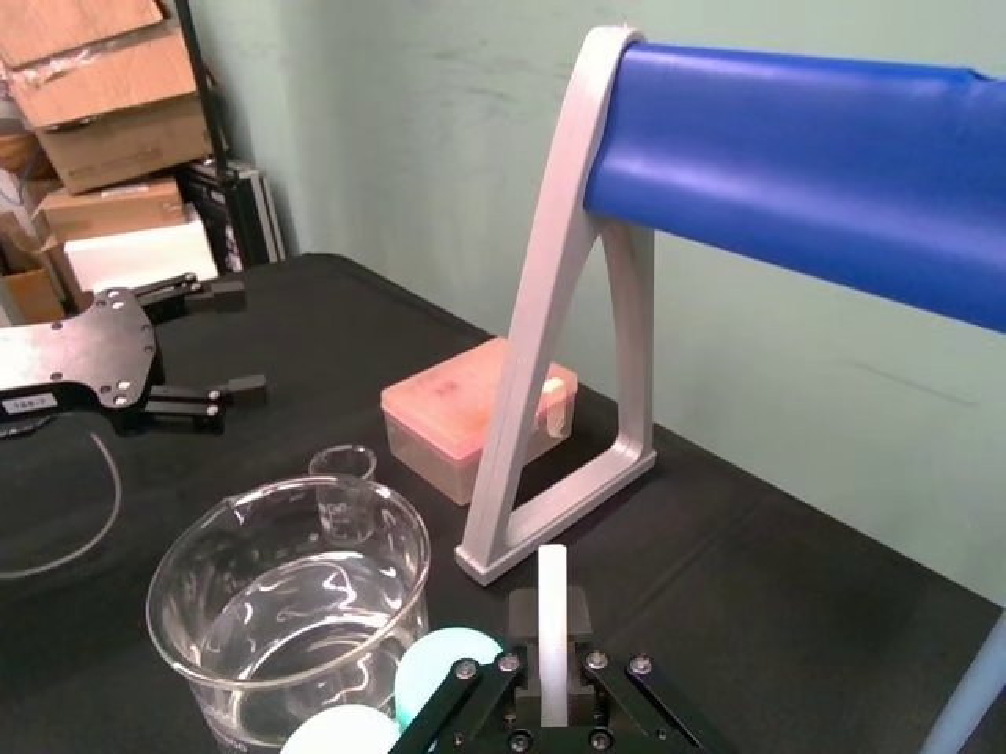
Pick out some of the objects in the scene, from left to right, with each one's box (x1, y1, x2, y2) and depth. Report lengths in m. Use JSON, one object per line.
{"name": "cardboard box", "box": [0, 269, 64, 325], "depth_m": 1.857}
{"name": "cardboard box", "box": [9, 24, 196, 129], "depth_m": 1.411}
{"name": "cardboard box", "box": [38, 96, 211, 193], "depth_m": 1.473}
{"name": "cardboard box", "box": [38, 178, 185, 242], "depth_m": 1.482}
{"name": "small glass beaker", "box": [146, 476, 429, 754], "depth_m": 0.269}
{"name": "pink lidded plastic box", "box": [382, 338, 578, 504], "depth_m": 0.399}
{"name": "mint green ball", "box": [395, 627, 503, 729], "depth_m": 0.185}
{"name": "grey stand with blue cover", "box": [456, 27, 1006, 754], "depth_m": 0.194}

